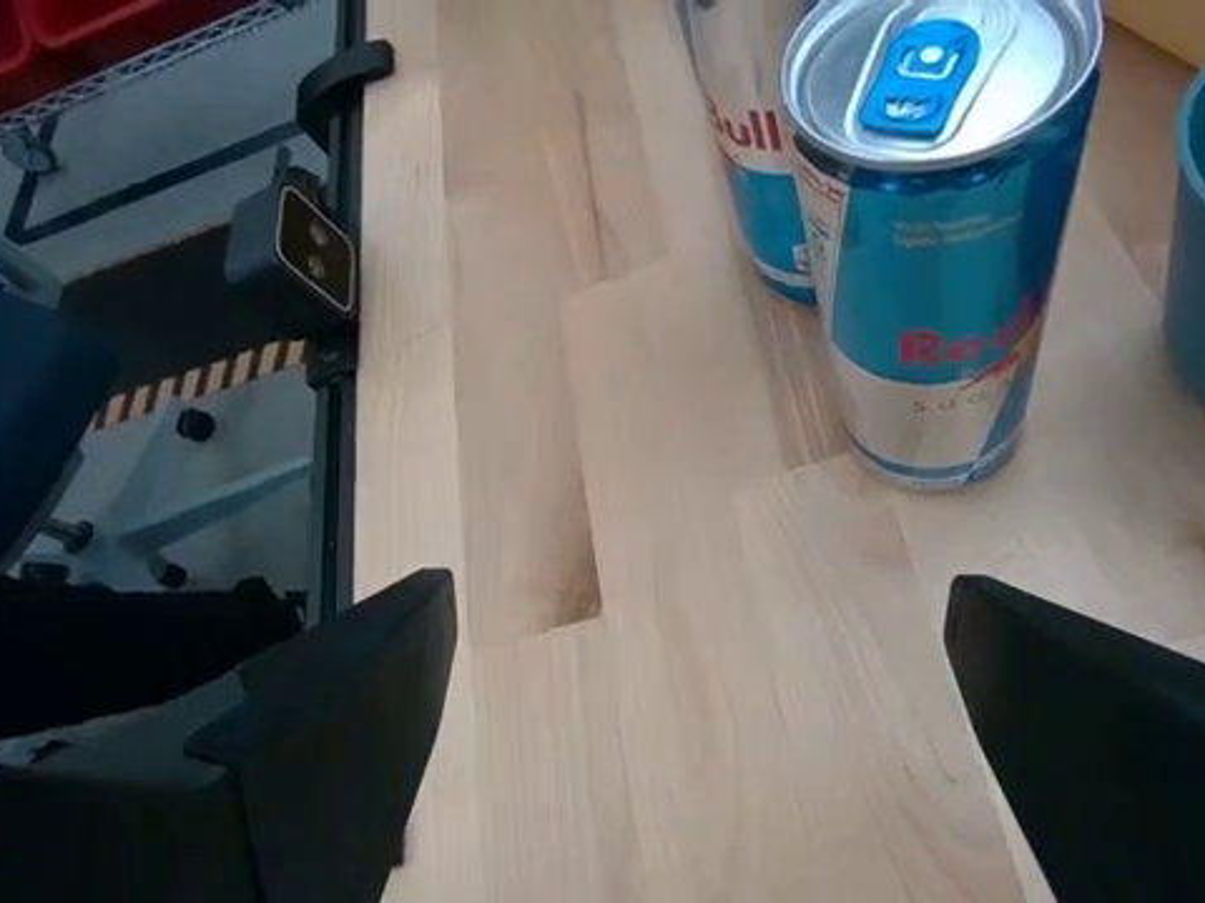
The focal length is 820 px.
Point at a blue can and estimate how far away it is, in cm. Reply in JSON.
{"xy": [940, 89], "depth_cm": 13.7}
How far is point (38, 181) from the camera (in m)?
2.028
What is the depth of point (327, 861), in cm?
7.2
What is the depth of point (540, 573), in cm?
26.9
